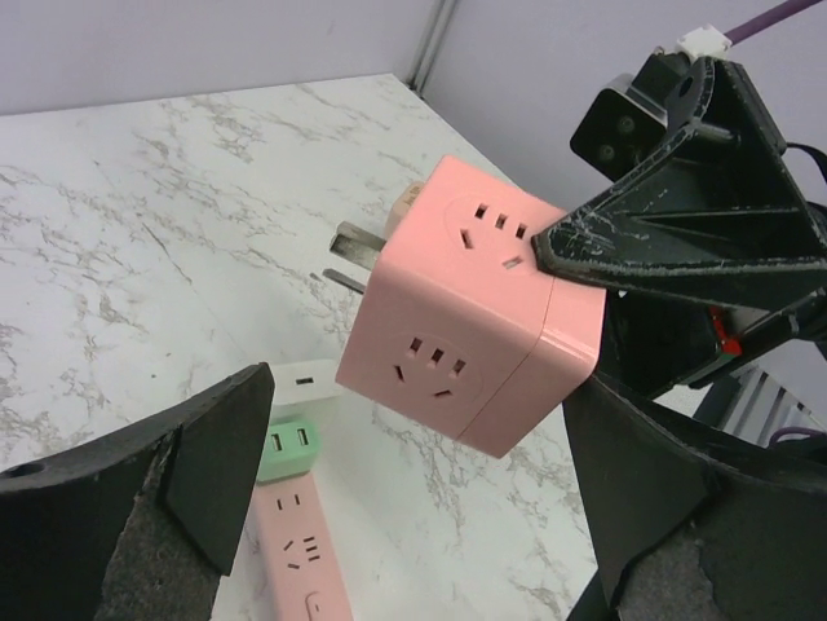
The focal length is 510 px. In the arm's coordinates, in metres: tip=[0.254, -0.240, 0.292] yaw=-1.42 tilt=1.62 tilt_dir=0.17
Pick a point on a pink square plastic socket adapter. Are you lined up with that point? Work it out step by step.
Pink square plastic socket adapter: pixel (469, 342)
Going straight down, the gripper lands at: (415, 375)
Gap right in the picture ≈ 0.005 m
Gap up in the picture ≈ -0.007 m (measured parallel to the ground, though from here the point appears above the landing spot)
Picture right, in the arm's axes = (cos(yaw), sin(yaw)) = (cos(-1.42), sin(-1.42)) = (0.150, -0.989)
Picture up, in the arm's axes = (-sin(yaw), cos(yaw)) = (0.989, 0.150)
Move = gap right × picture right + gap up × picture up = 0.005 × (0.150, -0.989) + (-0.007) × (0.989, 0.150) = (-0.006, -0.006) m
Goal = tip + move = (0.254, -0.240) + (-0.006, -0.006) = (0.248, -0.246) m
Distance to move = √((-0.006)² + (-0.006)²) = 0.008 m
Lined up (within 0.02 m)? 0.008 < 0.02, so yes
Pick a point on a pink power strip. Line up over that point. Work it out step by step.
Pink power strip: pixel (297, 546)
Going straight down, the gripper lands at: (415, 375)
Gap right in the picture ≈ -0.002 m
Gap up in the picture ≈ 0.029 m (measured parallel to the ground, though from here the point appears below the landing spot)
Picture right, in the arm's axes = (cos(yaw), sin(yaw)) = (cos(-1.42), sin(-1.42)) = (0.150, -0.989)
Picture up, in the arm's axes = (-sin(yaw), cos(yaw)) = (0.989, 0.150)
Move = gap right × picture right + gap up × picture up = -0.002 × (0.150, -0.989) + 0.029 × (0.989, 0.150) = (0.028, 0.006) m
Goal = tip + move = (0.254, -0.240) + (0.028, 0.006) = (0.282, -0.234) m
Distance to move = √(0.028² + 0.006²) = 0.029 m
Lined up already (within 0.02 m)? 0.029 ≥ 0.02, so no
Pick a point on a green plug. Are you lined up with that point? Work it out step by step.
Green plug: pixel (291, 443)
Going straight down, the gripper lands at: (415, 375)
Gap right in the picture ≈ -0.022 m
Gap up in the picture ≈ 0.078 m (measured parallel to the ground, though from here the point appears below the landing spot)
Picture right, in the arm's axes = (cos(yaw), sin(yaw)) = (cos(-1.42), sin(-1.42)) = (0.150, -0.989)
Picture up, in the arm's axes = (-sin(yaw), cos(yaw)) = (0.989, 0.150)
Move = gap right × picture right + gap up × picture up = -0.022 × (0.150, -0.989) + 0.078 × (0.989, 0.150) = (0.074, 0.033) m
Goal = tip + move = (0.254, -0.240) + (0.074, 0.033) = (0.328, -0.207) m
Distance to move = √(0.074² + 0.033²) = 0.081 m
Lined up (within 0.02 m)? 0.081 ≥ 0.02, so no
